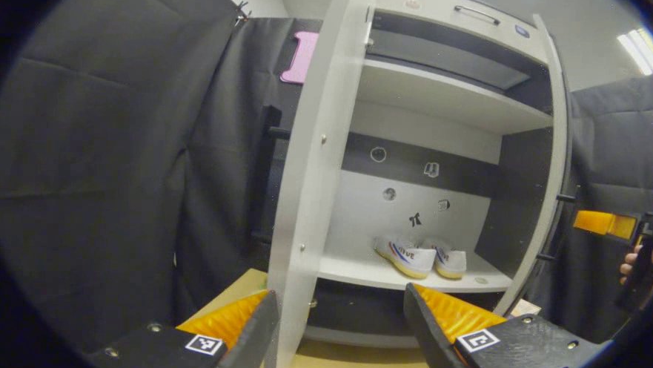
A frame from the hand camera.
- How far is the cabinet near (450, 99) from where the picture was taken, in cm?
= 49.8
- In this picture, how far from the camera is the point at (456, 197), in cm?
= 68.8
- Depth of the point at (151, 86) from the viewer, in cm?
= 63.0
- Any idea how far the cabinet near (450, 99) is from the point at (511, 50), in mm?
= 249
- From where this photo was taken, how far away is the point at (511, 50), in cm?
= 35.4
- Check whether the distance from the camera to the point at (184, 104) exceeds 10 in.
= Yes
